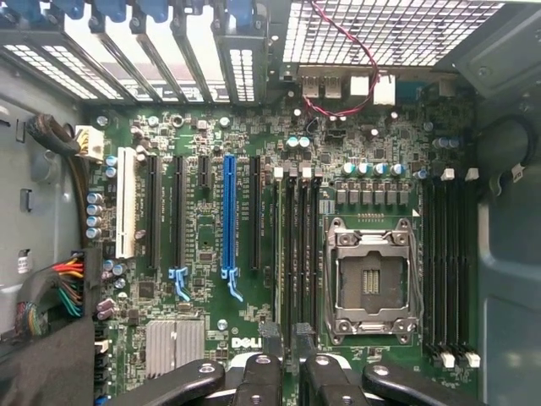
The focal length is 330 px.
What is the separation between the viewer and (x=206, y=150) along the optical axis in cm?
27.5

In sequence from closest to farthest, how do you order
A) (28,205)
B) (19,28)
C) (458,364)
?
(19,28) < (28,205) < (458,364)

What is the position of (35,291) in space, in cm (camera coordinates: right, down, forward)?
(-14.4, 5.2, 20.2)

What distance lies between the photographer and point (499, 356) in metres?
0.255

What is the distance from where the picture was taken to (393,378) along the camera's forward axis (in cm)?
8.5

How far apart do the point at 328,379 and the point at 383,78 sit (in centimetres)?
22.8

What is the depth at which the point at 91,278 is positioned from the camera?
25.2cm

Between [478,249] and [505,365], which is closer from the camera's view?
[505,365]

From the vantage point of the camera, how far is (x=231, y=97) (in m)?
0.258

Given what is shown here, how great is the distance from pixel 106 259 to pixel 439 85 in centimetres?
29.9

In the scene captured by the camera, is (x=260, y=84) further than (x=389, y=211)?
No

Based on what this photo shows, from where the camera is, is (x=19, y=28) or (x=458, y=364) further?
(x=458, y=364)

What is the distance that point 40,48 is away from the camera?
0.182m

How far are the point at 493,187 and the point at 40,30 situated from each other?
31.8 centimetres

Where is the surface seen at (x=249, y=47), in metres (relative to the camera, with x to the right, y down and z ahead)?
(-0.011, -0.086, 0.178)

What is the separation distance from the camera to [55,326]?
220 mm

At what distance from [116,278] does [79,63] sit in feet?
0.530

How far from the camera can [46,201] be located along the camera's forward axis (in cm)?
23.1

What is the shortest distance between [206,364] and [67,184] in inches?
8.91

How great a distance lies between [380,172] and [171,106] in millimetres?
181

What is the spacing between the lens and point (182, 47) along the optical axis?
18.2 cm

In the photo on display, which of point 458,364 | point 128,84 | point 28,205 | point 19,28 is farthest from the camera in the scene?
point 458,364

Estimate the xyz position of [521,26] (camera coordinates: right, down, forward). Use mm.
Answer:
(136, -97, 177)
